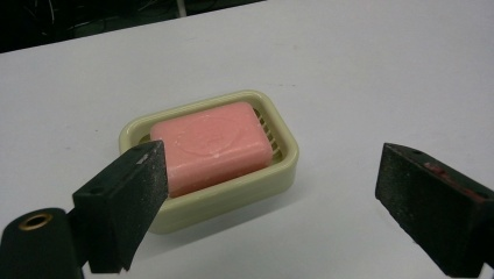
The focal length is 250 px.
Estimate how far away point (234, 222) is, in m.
0.182
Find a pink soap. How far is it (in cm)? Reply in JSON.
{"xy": [218, 149], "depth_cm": 16.6}
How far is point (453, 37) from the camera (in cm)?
32.6
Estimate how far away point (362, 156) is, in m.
0.216
